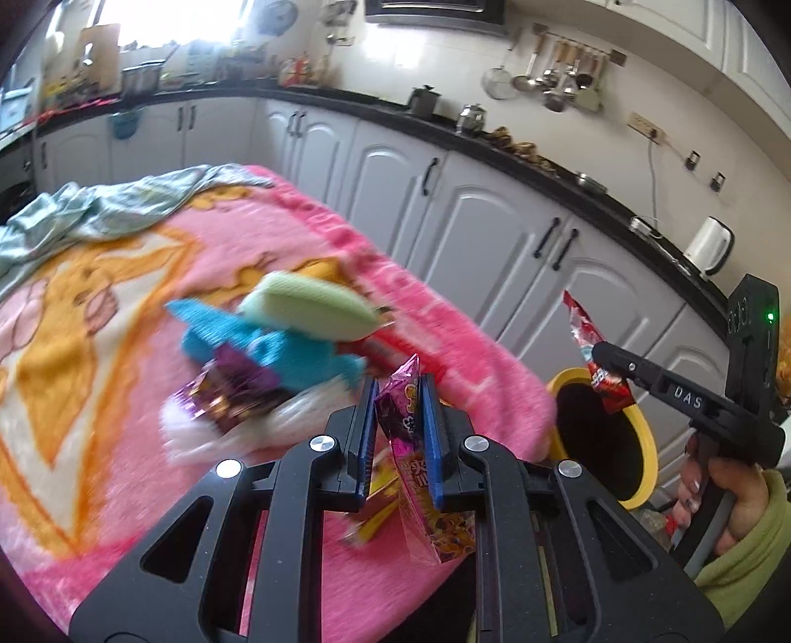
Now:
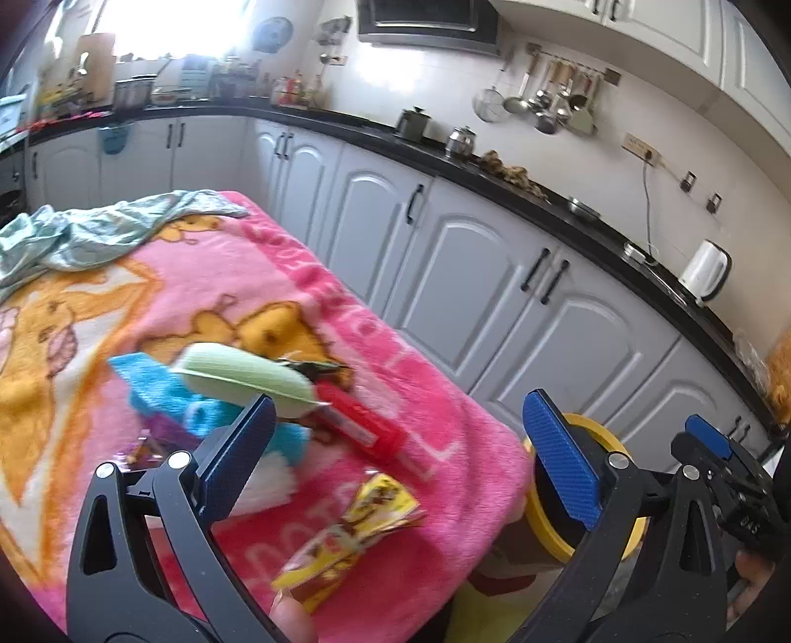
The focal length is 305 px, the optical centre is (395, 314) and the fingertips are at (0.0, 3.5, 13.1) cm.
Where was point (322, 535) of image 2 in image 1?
[382, 454]
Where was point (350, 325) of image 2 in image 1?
[385, 278]
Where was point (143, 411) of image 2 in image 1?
[197, 354]
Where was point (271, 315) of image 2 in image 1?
[312, 269]
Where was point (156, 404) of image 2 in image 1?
[219, 341]
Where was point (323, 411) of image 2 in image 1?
[372, 347]
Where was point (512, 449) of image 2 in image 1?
[537, 388]
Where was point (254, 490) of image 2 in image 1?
[319, 411]
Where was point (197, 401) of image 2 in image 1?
[258, 337]
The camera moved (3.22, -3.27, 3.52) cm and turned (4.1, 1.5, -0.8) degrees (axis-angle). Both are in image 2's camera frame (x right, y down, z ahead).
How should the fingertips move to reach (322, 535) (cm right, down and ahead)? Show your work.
In image 1: (382, 454)
Lens distortion: too large to triangulate
Estimated depth ≈ 15.7 cm
Right of the camera ≈ -4.8 cm
Down from the camera ≈ 14.4 cm
From the fingertips = (right, down, depth) - fingertips = (-4.8, 14.4, 15.7) - (0.0, 3.5, 13.1) = (-4.8, 10.9, 2.6) cm
Between the fingers? no
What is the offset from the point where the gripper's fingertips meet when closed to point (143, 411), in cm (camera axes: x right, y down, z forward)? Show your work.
In image 1: (197, 354)
Lens distortion: too large to triangulate
Estimated depth ≈ 15.9 cm
Right of the camera ≈ -18.7 cm
Down from the camera ≈ 7.2 cm
From the fingertips = (right, down, depth) - fingertips = (-18.7, 7.2, 15.9) - (0.0, 3.5, 13.1) = (-18.7, 3.7, 2.8) cm
Between the fingers? no
